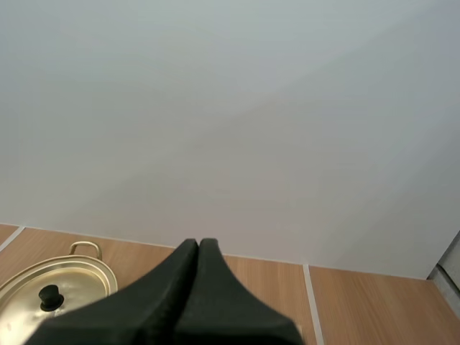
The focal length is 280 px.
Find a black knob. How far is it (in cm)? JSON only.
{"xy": [50, 296], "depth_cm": 36.5}
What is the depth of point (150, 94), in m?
0.425
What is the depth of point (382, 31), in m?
0.358
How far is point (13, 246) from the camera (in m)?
0.552
